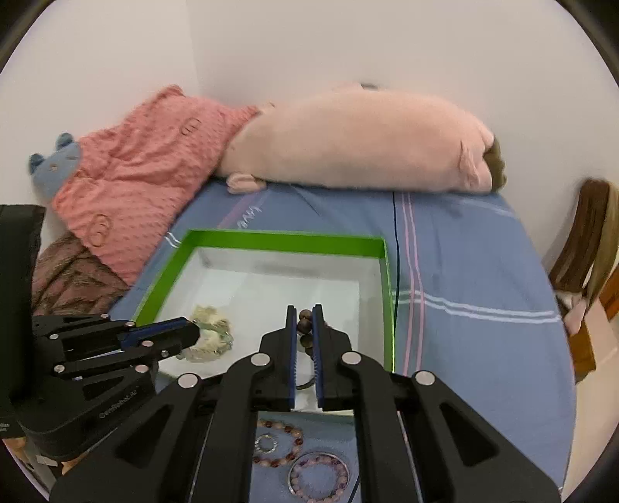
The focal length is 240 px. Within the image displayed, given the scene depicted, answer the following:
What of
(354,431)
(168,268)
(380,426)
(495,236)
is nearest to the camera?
(380,426)

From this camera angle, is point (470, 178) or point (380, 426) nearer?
point (380, 426)

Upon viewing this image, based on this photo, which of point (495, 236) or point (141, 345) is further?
point (495, 236)

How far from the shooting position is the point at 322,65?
50.8 centimetres

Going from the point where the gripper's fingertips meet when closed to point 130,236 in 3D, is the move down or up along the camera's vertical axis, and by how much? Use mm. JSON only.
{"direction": "up", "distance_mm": 64}

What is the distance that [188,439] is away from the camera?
0.144 ft

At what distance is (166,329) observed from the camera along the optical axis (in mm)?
137

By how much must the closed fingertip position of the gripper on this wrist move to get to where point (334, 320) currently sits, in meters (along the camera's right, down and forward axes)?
(0.034, 0.046, 0.154)

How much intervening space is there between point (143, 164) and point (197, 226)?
19.4 cm

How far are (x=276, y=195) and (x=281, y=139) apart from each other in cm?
12.2

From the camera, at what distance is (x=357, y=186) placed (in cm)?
47.4

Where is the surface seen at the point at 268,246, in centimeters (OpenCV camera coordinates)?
(-4.9, -0.8, 31.4)

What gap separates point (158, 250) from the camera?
1.272ft

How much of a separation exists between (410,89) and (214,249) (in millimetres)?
628

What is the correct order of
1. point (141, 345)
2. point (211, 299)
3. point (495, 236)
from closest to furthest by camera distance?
point (141, 345), point (211, 299), point (495, 236)

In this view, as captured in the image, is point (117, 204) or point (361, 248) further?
point (117, 204)

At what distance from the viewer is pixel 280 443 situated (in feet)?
0.591

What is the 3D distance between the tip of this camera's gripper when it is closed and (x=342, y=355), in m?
0.053

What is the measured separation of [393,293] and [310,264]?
0.120m

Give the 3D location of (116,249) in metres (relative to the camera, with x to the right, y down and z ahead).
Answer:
(-0.318, -0.005, 0.308)

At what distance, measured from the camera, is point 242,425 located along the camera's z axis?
47 mm

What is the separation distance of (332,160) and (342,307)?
28.9 centimetres

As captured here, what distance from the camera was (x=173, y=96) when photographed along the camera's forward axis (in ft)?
1.584

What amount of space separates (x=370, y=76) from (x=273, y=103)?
28.0 centimetres

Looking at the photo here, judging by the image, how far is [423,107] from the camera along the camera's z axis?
1.246 feet

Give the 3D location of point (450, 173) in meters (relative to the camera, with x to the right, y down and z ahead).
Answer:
(0.293, -0.160, 0.399)

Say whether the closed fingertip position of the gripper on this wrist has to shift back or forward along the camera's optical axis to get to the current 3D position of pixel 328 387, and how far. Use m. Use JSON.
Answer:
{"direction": "back", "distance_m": 0.062}
